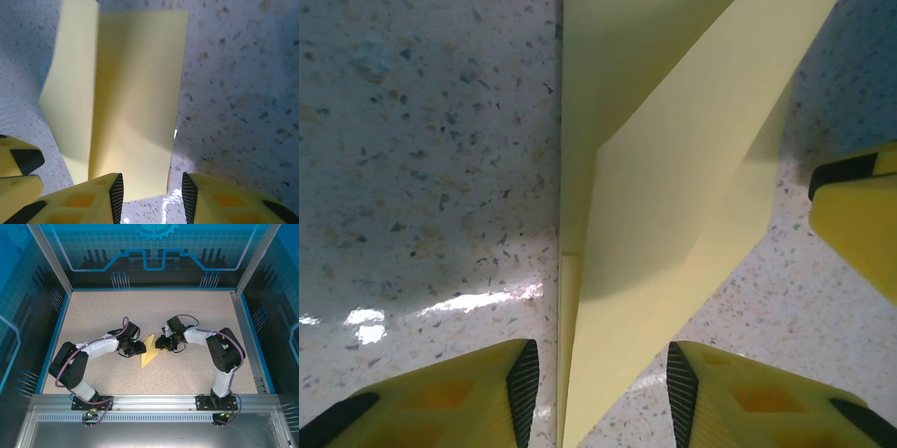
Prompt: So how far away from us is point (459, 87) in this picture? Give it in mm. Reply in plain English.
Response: The depth is 93 mm.

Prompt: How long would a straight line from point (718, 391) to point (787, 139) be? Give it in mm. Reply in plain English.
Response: It's about 118 mm.

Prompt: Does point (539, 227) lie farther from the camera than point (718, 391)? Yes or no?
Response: Yes

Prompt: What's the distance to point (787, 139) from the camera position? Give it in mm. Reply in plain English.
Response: 146 mm or so.

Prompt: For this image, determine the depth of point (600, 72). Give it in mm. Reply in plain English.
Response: It's about 107 mm away.

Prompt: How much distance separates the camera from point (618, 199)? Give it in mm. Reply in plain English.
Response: Estimated at 120 mm.

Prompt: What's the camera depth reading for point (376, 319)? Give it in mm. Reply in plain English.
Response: Looks like 103 mm.

